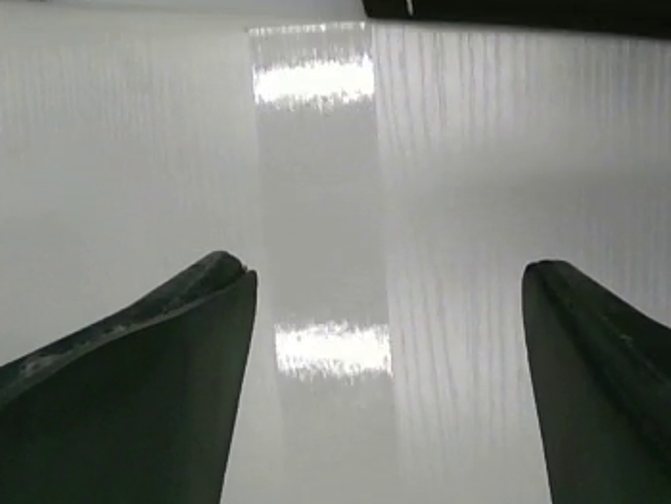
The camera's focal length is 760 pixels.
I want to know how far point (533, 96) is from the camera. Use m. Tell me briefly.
Its depth is about 0.257 m.
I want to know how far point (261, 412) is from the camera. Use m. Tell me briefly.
Its depth is about 0.318 m.
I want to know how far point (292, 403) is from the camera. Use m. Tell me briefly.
Its depth is about 0.313 m.
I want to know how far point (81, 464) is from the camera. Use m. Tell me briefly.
Its depth is about 0.075 m.
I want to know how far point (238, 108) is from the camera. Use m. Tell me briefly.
Its depth is about 0.293 m.
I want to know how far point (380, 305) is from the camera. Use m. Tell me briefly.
Its depth is about 0.292 m.
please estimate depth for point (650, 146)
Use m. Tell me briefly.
I'd estimate 0.249 m.
